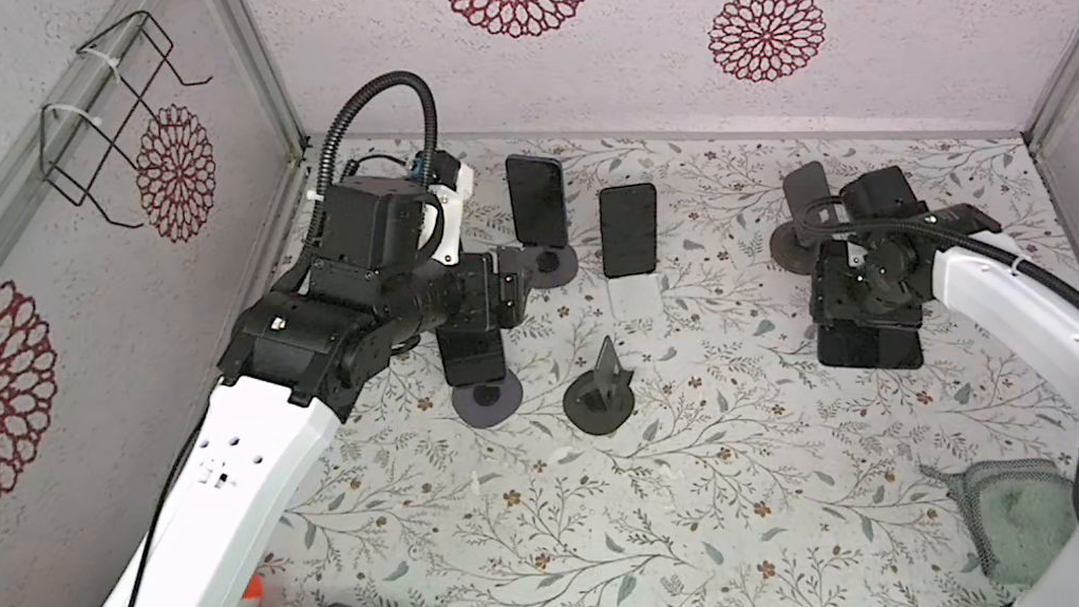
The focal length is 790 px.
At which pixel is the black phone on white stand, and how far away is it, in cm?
(630, 206), 95.2 cm
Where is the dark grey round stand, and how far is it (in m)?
(601, 398), 0.880 m
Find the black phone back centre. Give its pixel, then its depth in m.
(540, 207), 0.996 m
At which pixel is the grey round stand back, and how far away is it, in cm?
(541, 265), 106.5 cm
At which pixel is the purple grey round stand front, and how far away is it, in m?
(492, 401), 0.956 m
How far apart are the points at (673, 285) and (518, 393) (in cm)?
25.2
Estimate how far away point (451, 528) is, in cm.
86.1
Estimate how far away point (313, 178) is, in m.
1.207
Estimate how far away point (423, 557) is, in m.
0.841
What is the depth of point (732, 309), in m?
1.040
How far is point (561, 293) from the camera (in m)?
1.055
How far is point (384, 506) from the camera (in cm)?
87.7
